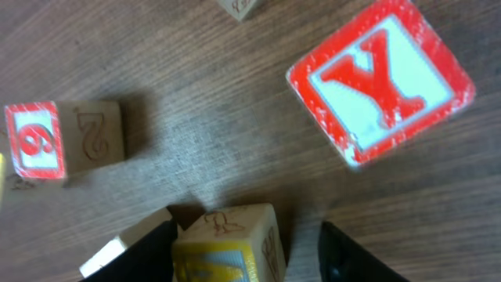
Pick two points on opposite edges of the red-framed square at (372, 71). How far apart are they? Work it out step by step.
Actual size ≈ 2.9 cm
Edge pixels: (342, 28), (416, 132)
Size in the image = sqrt((416 - 342)^2 + (132 - 28)^2) = 128 px
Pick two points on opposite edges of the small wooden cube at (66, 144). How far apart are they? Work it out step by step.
Actual size ≈ 2.8 cm
Edge pixels: (62, 102), (69, 175)
Size in the image = sqrt((69 - 62)^2 + (175 - 102)^2) = 73 px
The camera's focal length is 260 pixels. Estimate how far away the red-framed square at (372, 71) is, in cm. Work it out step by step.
Depth = focal length * actual size / size in the image = 260 * 2.9 / 128 = 5.9 cm
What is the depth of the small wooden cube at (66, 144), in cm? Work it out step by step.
Depth = focal length * actual size / size in the image = 260 * 2.8 / 73 = 10.0 cm
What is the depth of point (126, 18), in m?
0.115
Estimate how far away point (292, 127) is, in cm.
9.7
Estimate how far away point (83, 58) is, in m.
0.125
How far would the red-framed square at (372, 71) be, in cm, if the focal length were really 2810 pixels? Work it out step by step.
Depth = focal length * actual size / size in the image = 2810 * 2.9 / 128 = 63.7 cm
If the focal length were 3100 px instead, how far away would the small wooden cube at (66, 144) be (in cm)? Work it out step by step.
Depth = focal length * actual size / size in the image = 3100 * 2.8 / 73 = 118.9 cm
